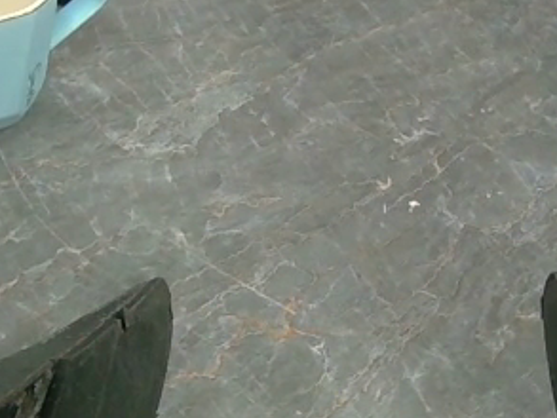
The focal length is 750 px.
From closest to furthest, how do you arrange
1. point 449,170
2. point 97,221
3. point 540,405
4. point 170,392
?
point 170,392
point 97,221
point 540,405
point 449,170

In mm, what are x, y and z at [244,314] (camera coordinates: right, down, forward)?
(-18, 59, 426)

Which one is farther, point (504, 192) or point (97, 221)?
point (504, 192)

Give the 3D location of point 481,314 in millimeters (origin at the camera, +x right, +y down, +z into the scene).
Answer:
(132, 69, 474)

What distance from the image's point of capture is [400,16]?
58.7 cm

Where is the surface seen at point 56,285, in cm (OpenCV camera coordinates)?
(-11.4, 4.0, 40.2)

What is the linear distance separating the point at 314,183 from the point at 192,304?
0.386ft

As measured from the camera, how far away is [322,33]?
1.804 ft

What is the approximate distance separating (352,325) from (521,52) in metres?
0.313

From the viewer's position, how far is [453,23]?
23.74 inches

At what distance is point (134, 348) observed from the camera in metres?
0.129

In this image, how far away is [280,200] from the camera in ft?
1.539

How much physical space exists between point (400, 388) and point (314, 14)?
11.19 inches

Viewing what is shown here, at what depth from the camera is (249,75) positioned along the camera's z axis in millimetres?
509

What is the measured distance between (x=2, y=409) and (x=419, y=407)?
37.2 centimetres

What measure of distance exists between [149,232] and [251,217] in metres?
0.062

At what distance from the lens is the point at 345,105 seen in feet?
1.719

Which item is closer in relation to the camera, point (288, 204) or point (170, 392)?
point (170, 392)

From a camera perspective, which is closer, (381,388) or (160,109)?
(381,388)

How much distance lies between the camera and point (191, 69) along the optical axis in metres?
0.497

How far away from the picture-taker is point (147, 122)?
467mm

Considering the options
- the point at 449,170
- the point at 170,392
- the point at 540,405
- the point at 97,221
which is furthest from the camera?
the point at 449,170

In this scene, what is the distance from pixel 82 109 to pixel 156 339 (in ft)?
1.111
